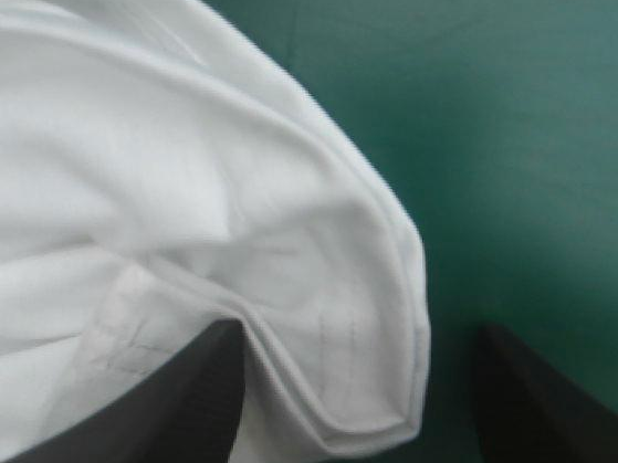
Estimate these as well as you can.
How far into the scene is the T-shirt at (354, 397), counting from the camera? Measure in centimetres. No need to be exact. ~12 cm
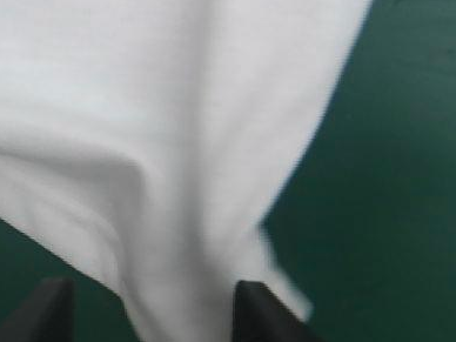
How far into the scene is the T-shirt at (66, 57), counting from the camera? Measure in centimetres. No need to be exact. ~16 cm
